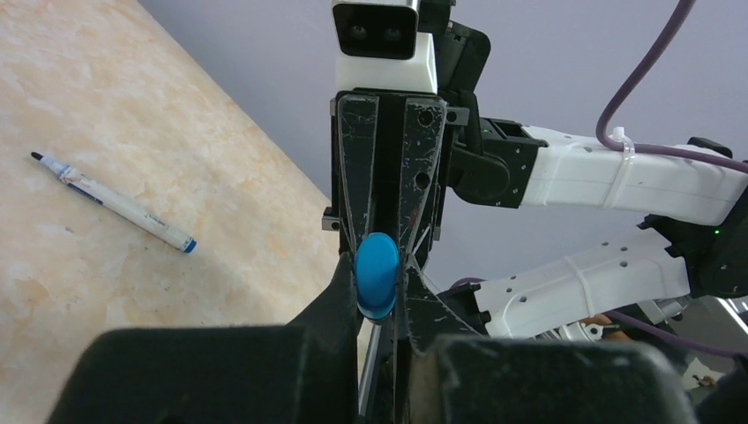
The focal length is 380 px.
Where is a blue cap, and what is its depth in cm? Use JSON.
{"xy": [377, 256], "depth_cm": 12.9}
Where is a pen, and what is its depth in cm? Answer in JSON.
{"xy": [100, 194], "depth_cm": 31.4}
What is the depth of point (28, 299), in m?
0.24
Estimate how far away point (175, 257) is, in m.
0.35
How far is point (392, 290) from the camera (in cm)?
12.7
